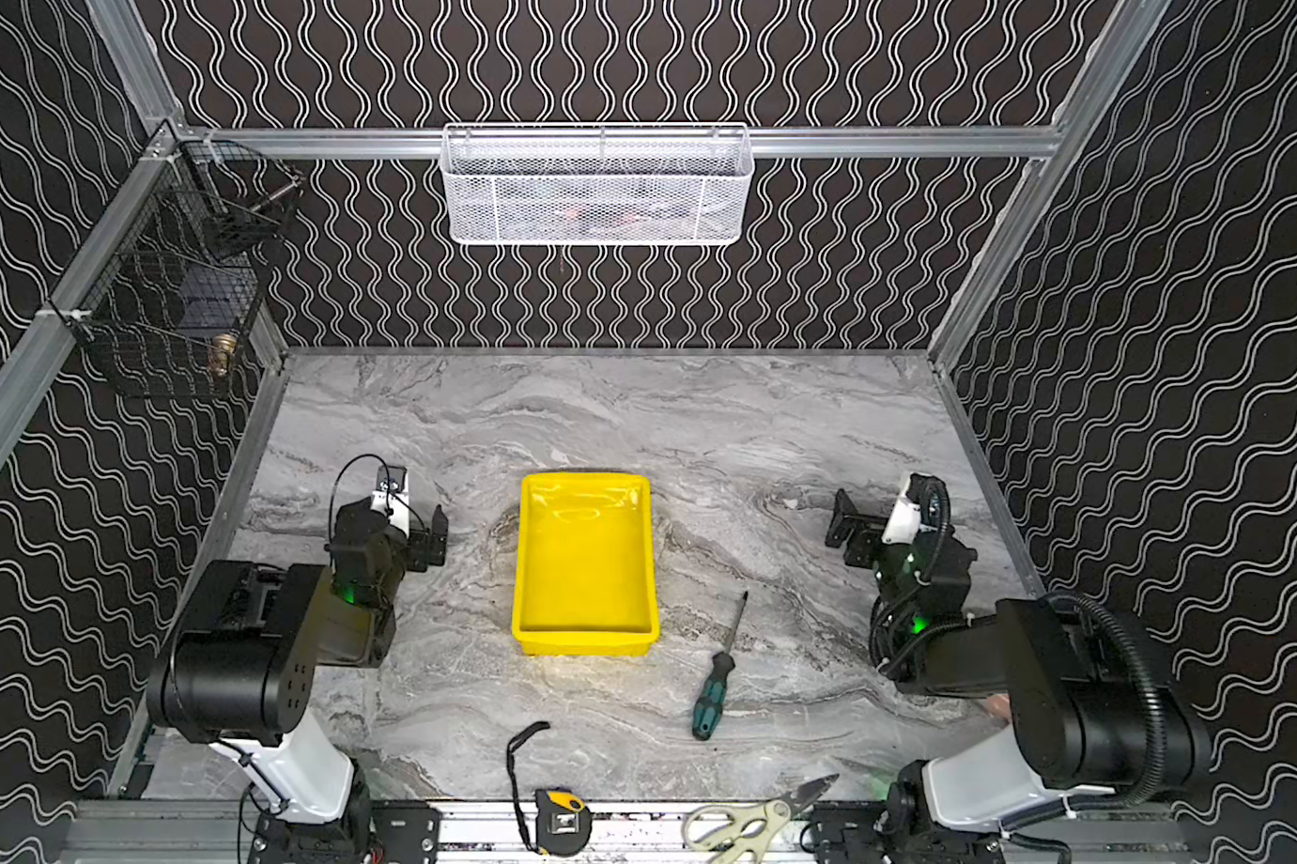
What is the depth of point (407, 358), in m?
1.222
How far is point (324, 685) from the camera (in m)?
0.873
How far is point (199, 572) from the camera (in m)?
1.026
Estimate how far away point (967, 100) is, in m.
0.925
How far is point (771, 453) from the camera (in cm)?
110.4
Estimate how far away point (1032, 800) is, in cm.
53.7
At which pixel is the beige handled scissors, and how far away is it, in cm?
(734, 837), 76.0 cm
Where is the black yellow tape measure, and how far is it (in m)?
(563, 819), 0.747 m
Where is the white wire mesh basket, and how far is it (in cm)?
(589, 170), 60.6 cm
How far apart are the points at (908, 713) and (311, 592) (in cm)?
72.1
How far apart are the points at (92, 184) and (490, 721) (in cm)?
78.1
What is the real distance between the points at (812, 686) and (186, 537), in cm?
87.7
